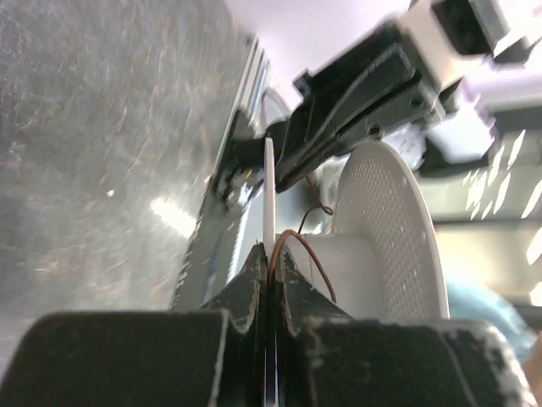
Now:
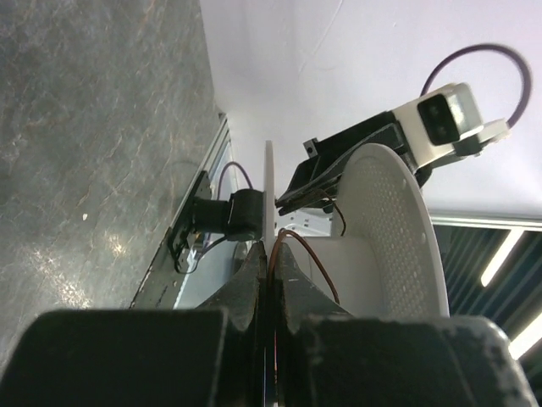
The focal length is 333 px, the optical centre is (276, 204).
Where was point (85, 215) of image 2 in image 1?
[111, 192]
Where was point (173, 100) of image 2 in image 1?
[178, 46]
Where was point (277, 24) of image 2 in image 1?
out of view
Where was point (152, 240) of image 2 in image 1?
[195, 193]
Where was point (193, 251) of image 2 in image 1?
[247, 189]
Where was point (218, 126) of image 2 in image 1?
[248, 53]
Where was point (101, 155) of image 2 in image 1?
[109, 132]
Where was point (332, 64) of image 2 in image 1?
out of view
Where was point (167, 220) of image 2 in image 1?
[206, 169]
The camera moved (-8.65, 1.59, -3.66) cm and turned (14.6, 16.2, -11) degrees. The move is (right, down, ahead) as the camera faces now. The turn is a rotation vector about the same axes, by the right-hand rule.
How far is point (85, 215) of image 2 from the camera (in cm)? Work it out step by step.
In image 1: (111, 192)
Lens distortion: small
Corrected for the turn = (111, 192) rotated by (-14.6, -16.2, 11) degrees = (-35, 235)
Disparity in x = -35 − 85 = -120 px
Pixels from centre = -35 − 276 = -311 px
Depth = (focal length × move right − pixels from centre × move ahead) ÷ disparity = (333 × (-8.65) − (-311) × (-3.66)) ÷ (-120) = (-2880.45 − 1138.26) ÷ (-120) = -4018.71 ÷ (-120) = 33.5 cm
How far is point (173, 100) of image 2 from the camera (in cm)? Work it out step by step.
In image 1: (178, 46)
Lens distortion: small
Corrected for the turn = (178, 46) rotated by (-14.6, -16.2, 11) degrees = (106, 104)
Disparity in x = 106 − 173 = -67 px
Pixels from centre = 106 − 276 = -170 px
Depth = (focal length × move right − pixels from centre × move ahead) ÷ disparity = (333 × (-8.65) − (-170) × (-3.66)) ÷ (-67) = (-2880.45 − 622.2) ÷ (-67) = -3502.65 ÷ (-67) = 52.3 cm
